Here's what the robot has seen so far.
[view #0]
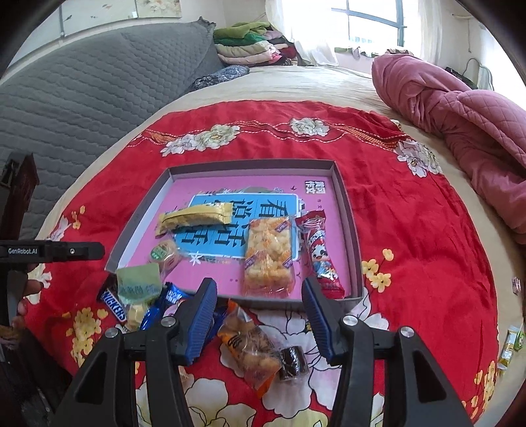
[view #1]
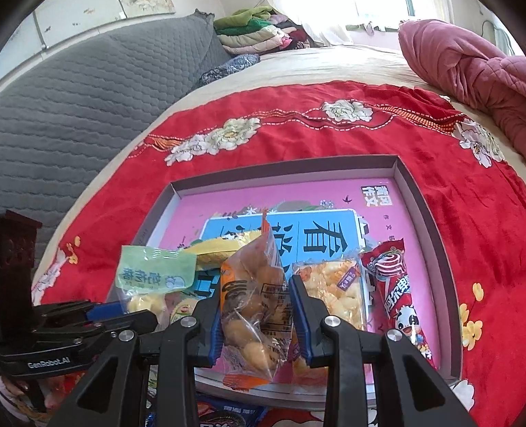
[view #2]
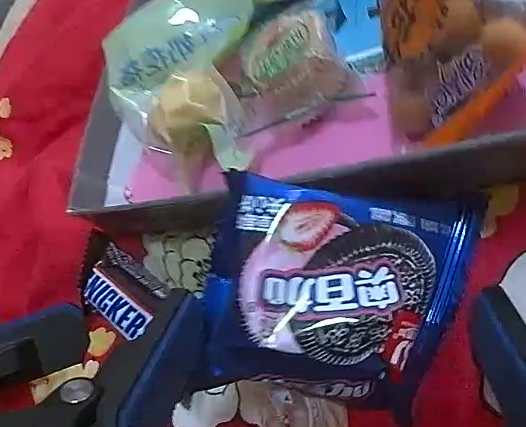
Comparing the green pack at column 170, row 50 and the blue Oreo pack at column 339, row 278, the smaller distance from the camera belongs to the blue Oreo pack.
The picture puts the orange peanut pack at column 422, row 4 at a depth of 0.114 metres.
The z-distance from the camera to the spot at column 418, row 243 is 0.116 metres.
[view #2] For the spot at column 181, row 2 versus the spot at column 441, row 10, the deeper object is the spot at column 181, row 2.
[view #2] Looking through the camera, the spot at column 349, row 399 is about 0.117 metres away.
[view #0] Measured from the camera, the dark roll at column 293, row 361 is 0.143 metres away.
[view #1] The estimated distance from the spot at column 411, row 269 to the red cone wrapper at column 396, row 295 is 0.047 metres.
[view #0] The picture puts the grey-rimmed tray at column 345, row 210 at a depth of 0.240 metres.
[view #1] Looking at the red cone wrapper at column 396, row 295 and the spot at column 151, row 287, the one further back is the spot at column 151, row 287.
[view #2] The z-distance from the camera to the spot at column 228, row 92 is 0.173 metres.
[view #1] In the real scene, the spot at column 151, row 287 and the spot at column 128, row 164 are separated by 0.419 metres, point to point.
